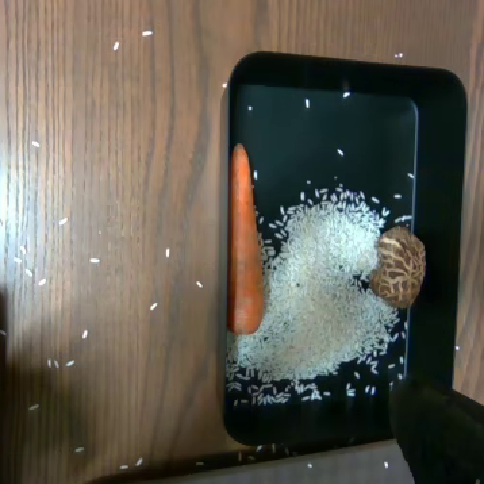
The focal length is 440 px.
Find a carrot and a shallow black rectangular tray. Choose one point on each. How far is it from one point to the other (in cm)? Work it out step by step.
Carrot: pixel (246, 279), depth ≈ 30.9 cm
Shallow black rectangular tray: pixel (394, 123), depth ≈ 35.1 cm
Offset across the image ≈ 17.4 cm
Depth offset = 35.1 − 30.9 = 4.2 cm
Distance = √(offset across the image² + depth offset²) = √(17.4² + 4.2²) = 17.9 cm
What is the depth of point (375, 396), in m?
0.369
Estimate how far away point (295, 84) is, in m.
0.327
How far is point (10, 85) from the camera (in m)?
0.292
